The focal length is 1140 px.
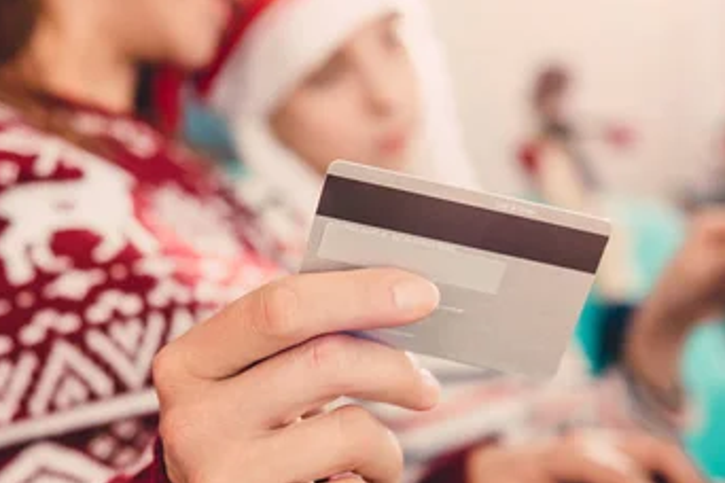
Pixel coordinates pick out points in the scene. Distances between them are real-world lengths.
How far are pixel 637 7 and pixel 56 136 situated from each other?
2.61 meters

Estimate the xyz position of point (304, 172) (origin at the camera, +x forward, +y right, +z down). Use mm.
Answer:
(1117, -57, -67)

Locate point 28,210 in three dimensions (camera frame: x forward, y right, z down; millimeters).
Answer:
(623, -184, -17)

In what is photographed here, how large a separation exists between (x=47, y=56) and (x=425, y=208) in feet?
1.78

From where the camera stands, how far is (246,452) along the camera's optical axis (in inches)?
14.5

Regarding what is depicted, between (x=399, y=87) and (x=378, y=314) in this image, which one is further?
(x=399, y=87)

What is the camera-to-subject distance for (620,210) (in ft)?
6.43

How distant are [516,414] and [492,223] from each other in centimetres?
67

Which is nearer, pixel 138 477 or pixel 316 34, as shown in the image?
pixel 138 477

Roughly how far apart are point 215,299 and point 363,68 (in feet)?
1.64

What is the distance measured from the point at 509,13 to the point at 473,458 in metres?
2.25

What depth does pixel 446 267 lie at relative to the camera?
0.36m

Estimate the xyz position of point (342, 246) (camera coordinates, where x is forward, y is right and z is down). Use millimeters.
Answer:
(358, -6, 2)

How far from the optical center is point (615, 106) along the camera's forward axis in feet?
10.0

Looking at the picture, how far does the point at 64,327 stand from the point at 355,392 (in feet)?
0.87

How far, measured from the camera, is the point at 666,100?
3.10 m

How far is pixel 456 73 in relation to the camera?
9.38ft

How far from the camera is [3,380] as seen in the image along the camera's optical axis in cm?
58

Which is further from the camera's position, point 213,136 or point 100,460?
point 213,136

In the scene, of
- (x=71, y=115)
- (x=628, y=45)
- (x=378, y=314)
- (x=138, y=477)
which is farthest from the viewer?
(x=628, y=45)

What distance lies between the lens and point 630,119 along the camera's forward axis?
3.05m

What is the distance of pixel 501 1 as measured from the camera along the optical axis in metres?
2.90

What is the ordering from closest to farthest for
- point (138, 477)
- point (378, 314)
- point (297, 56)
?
point (378, 314) < point (138, 477) < point (297, 56)
